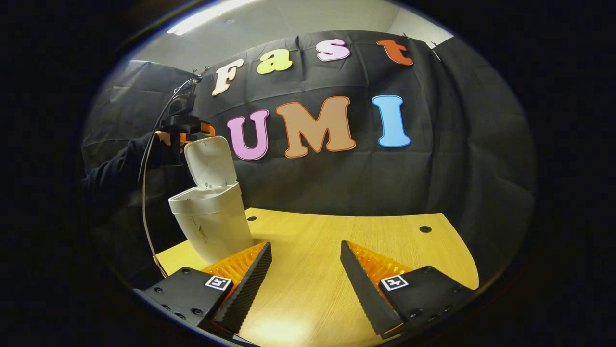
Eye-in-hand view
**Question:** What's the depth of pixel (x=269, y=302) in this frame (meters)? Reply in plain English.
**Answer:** In this image, the depth of pixel (x=269, y=302) is roughly 0.247 meters.

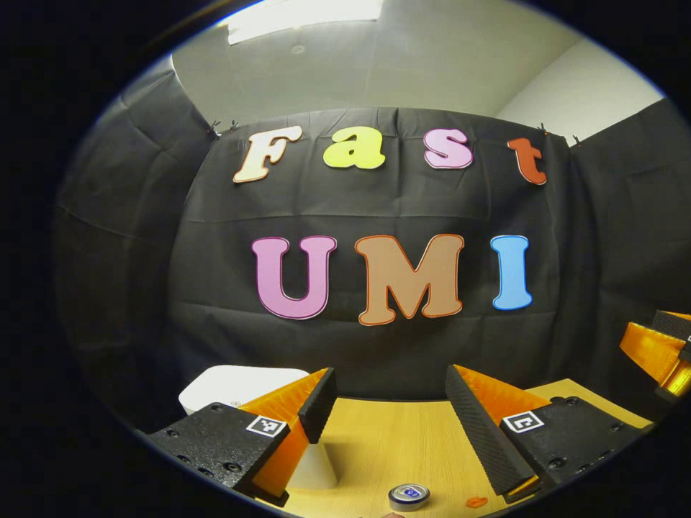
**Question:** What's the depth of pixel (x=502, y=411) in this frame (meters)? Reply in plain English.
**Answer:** In this image, the depth of pixel (x=502, y=411) is roughly 0.065 meters.

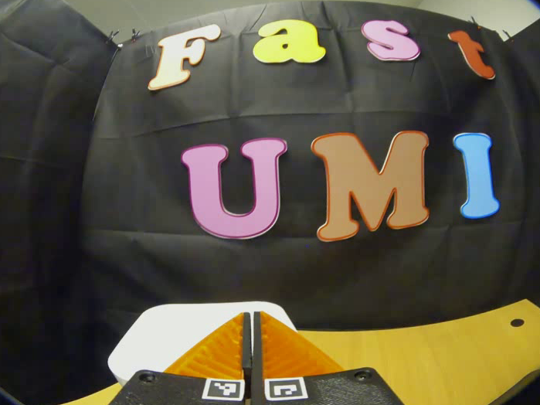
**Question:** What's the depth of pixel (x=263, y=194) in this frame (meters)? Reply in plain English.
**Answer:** In this image, the depth of pixel (x=263, y=194) is roughly 0.634 meters.

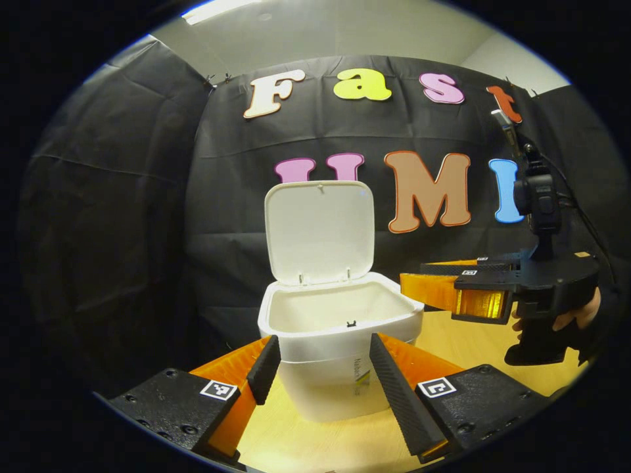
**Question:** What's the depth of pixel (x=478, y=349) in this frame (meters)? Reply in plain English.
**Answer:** In this image, the depth of pixel (x=478, y=349) is roughly 0.328 meters.

